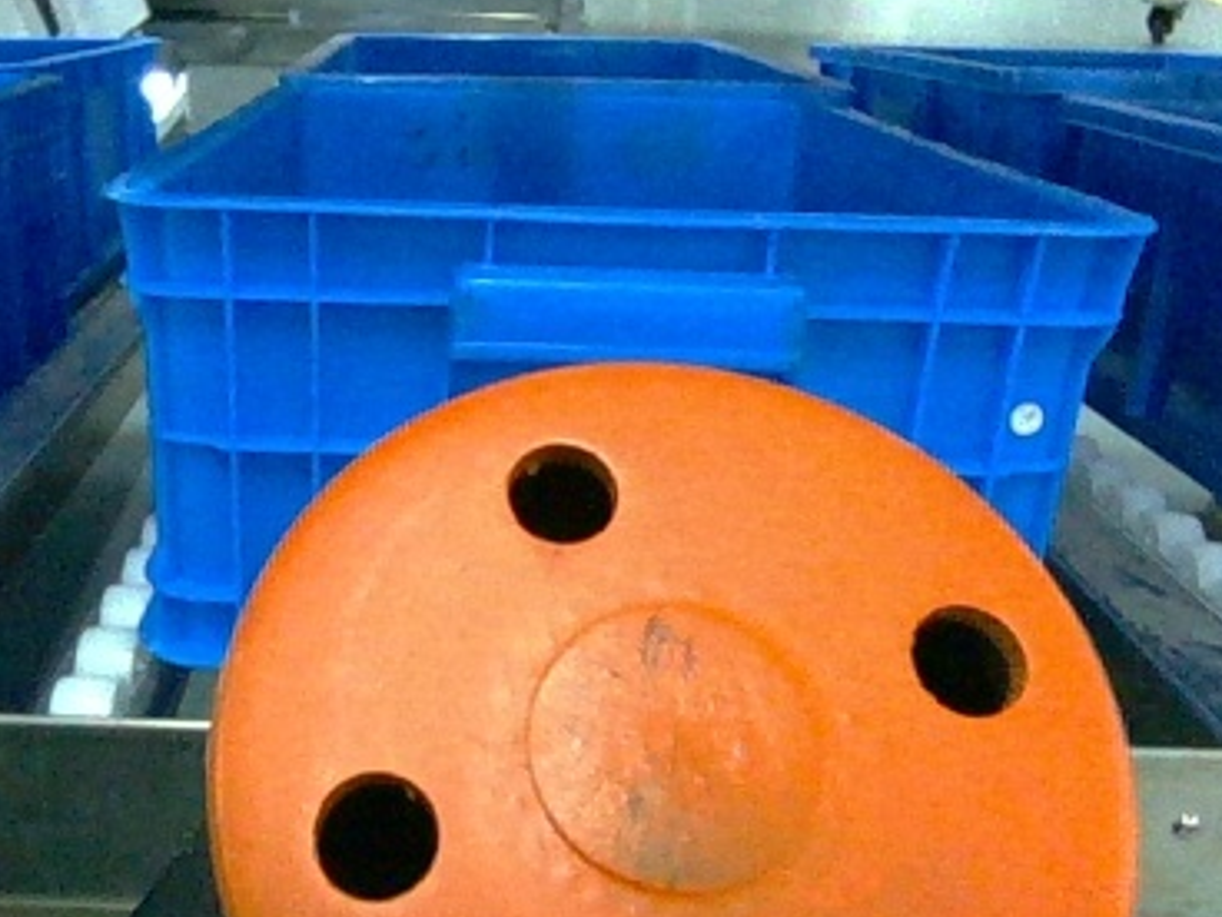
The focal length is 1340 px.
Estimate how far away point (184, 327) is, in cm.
41.9
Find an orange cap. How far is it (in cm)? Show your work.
Position in the image: (679, 815)
Edges: (214, 817), (1134, 817)
Span in the image = 1134 - 214 = 920 px
Actual span: about 4.7 cm
Distance from the camera = focal length * actual span / span in the image = 1340 * 4.7 / 920 = 6.8 cm
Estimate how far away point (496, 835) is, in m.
0.066
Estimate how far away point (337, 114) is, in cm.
79.8
